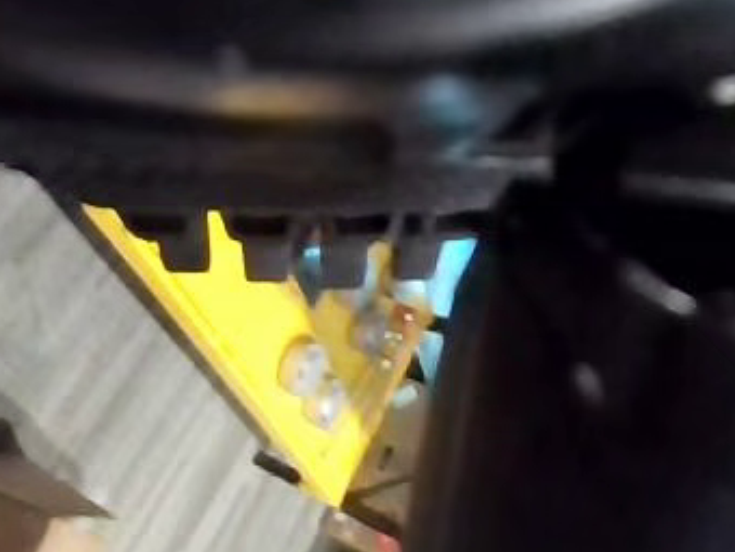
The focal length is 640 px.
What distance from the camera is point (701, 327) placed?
0.04m

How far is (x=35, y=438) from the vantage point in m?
0.92

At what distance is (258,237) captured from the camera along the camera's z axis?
0.358 feet

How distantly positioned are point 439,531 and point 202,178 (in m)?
0.04

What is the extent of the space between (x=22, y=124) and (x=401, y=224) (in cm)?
6.3

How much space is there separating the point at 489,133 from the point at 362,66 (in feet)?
0.04

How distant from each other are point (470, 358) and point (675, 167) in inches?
0.85

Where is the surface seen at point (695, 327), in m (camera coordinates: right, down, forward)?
(0.022, 0.004, 0.045)

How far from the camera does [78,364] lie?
3.145 feet

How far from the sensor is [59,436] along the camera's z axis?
95.7 cm

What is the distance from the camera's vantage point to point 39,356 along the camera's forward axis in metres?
0.89

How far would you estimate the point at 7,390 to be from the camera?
2.795 feet

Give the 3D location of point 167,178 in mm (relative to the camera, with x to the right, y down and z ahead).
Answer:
(-21, -10, 68)

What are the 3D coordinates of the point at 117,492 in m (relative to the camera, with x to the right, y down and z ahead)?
(-0.450, 0.394, 1.108)

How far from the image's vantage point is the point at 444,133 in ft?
0.19

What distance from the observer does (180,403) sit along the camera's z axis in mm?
1211
